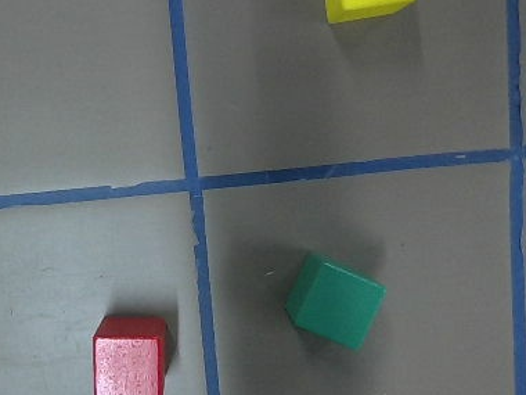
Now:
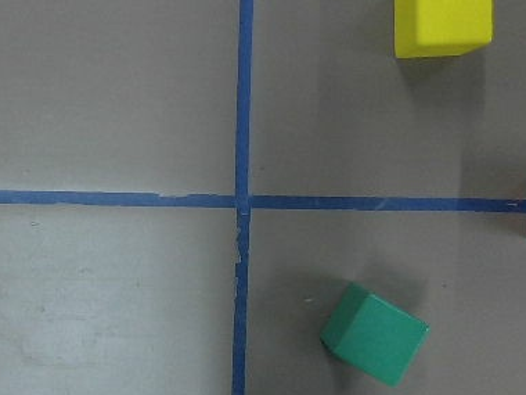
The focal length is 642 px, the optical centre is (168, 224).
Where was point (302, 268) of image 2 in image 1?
[260, 243]
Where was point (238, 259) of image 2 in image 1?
[196, 241]
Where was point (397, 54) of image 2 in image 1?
[330, 20]
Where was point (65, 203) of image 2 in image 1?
[20, 205]
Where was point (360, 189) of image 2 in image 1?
[308, 158]
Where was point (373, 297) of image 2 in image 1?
[327, 265]
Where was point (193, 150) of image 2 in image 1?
[138, 139]
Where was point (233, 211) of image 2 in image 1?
[185, 194]
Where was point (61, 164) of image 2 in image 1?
[11, 167]
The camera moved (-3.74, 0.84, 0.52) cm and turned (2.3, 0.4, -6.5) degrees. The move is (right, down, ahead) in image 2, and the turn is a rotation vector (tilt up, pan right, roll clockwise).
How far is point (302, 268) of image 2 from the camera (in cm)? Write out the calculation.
Same point in image 1: (260, 243)
Lens distortion: small
Without the rotation = (260, 243) rotated by (-2.3, -0.4, 6.5) degrees = (251, 279)
Shift in x = 251 - 302 = -51 px
Pixels from centre = 251 - 168 = 83 px
Depth = (focal length × move right - pixels from centre × move ahead) / shift = (642 × (-3.74) - 83 × 0.52) / (-51) = (-2401.08 - 43.16) / (-51) = -2444.24 / (-51) = 47.9 cm
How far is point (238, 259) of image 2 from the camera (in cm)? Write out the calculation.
Same point in image 1: (196, 241)
Lens distortion: small
Without the rotation = (196, 241) rotated by (-2.3, -0.4, 6.5) degrees = (188, 270)
Shift in x = 188 - 238 = -50 px
Pixels from centre = 188 - 168 = 20 px
Depth = (focal length × move right - pixels from centre × move ahead) / shift = (642 × (-3.74) - 20 × 0.52) / (-50) = (-2401.08 - 10.4) / (-50) = -2411.48 / (-50) = 48.2 cm
